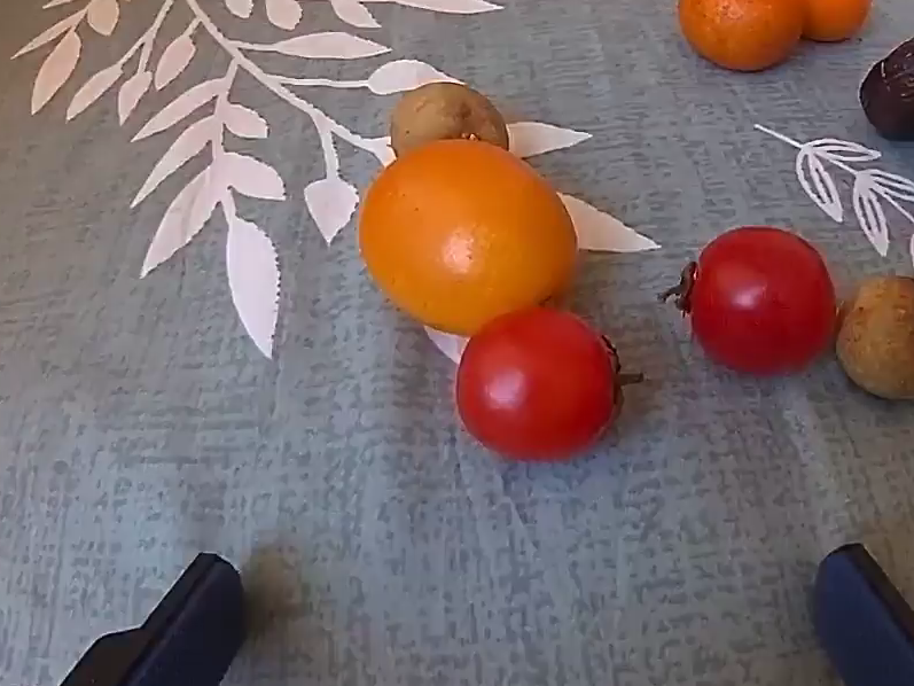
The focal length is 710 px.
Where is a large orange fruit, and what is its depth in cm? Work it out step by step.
Location: (466, 240)
Edge pixels: (370, 272), (556, 193)
Apparent size = sqrt((556 - 370)^2 + (272 - 193)^2) = 202 px
True size ≈ 3.8 cm
Distance = focal length * true size / apparent size = 710 * 3.8 / 202 = 13.4 cm
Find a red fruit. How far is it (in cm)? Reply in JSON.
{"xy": [759, 302], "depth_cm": 12.4}
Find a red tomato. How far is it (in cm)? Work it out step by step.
Location: (536, 380)
Edge pixels: (455, 383), (618, 383)
Apparent size = 618 - 455 = 163 px
True size ≈ 2.7 cm
Distance = focal length * true size / apparent size = 710 * 2.7 / 163 = 11.8 cm
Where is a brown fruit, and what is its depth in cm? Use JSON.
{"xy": [899, 328], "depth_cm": 11.8}
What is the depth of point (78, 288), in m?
0.156
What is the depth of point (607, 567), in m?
0.113
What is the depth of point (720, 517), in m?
0.117
